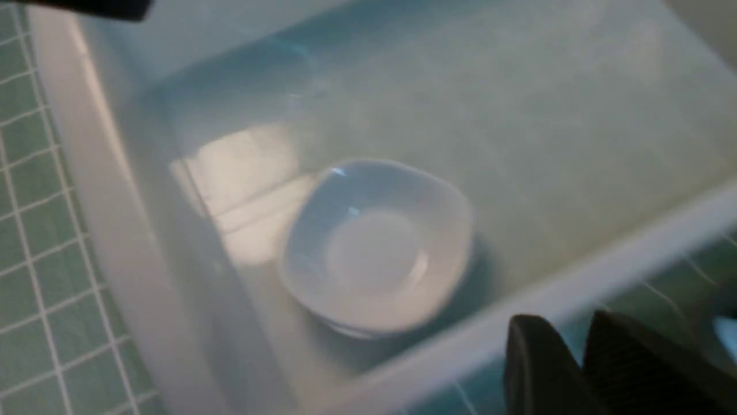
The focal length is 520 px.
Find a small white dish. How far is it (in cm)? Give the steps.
Pixel: (377, 254)
Edges: (338, 330), (418, 170)
Span in pixels = √((418 - 338)² + (330 - 170)²) = 179 px
True span ≈ 13.6 cm
Depth = focal length · true span / span in pixels = 520 · 13.6 / 179 = 39.5 cm
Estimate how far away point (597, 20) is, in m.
0.47
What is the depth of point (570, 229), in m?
0.39
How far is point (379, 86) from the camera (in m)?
0.45
